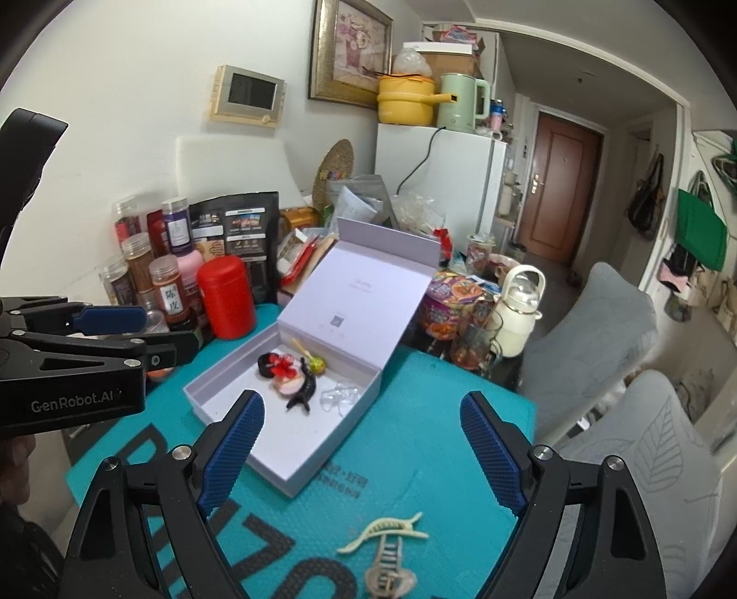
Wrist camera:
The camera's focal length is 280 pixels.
1. Point (528, 472) — depth, in centimetres? Answer in JSON.
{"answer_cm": 6.2}
2. what depth is point (390, 299) at
Give it in centimetres. Answer in JSON.
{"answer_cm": 48.9}
3. 90 cm: is point (258, 145) farther than that from the camera? Answer in JSON.
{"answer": false}
4. In this picture, how far from the camera is point (568, 336), in centimetres? Answer in JSON.
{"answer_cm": 68.4}
5. quick q: point (335, 109) farther from cam than point (143, 154)? Answer in JSON.
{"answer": true}
